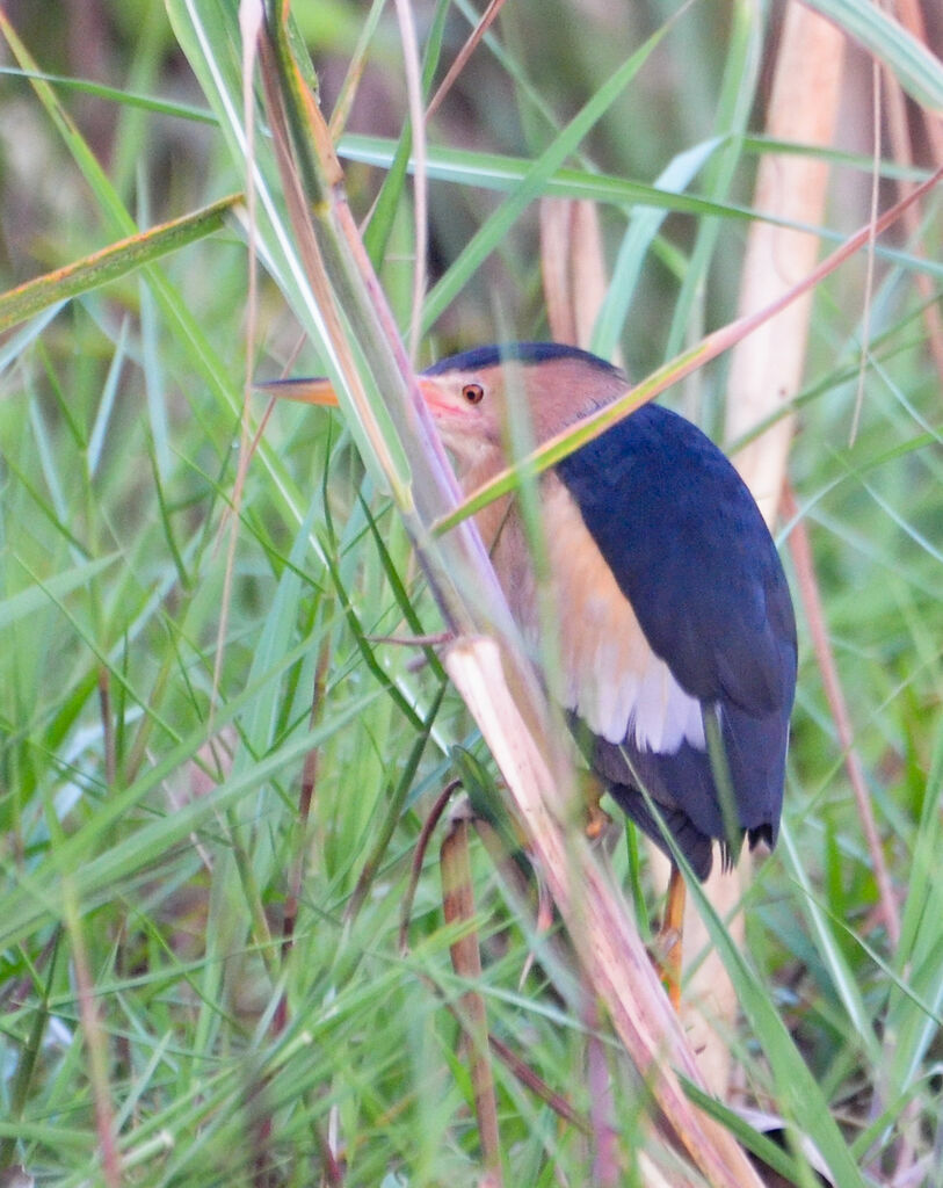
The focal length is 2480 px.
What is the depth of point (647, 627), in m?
0.686
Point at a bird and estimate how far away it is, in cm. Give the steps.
Location: (638, 599)
Endpoints: (509, 342), (756, 841)
Size in the image = √((756 − 509)² + (841 − 342)²) = 557 px
Physical size ≈ 15.5 cm
Distance from the camera = focal length × physical size / size in the image = 2480 × 15.5 / 557 = 69.0 cm
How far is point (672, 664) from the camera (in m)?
0.679
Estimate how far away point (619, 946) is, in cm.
56.0
